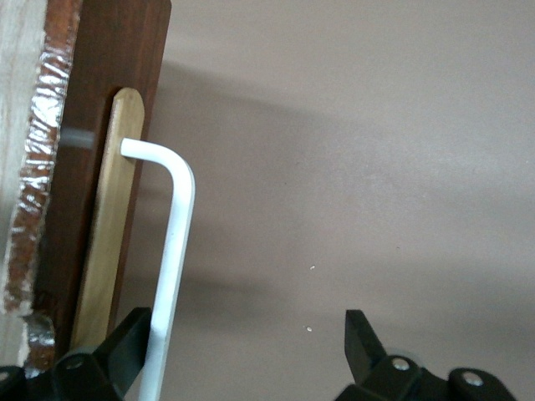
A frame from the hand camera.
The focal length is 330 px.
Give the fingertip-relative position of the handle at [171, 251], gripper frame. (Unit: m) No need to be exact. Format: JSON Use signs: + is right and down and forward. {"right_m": -0.03, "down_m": -0.05, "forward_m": -0.03}
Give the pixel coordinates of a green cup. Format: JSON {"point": null}
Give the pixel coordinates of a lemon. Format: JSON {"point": null}
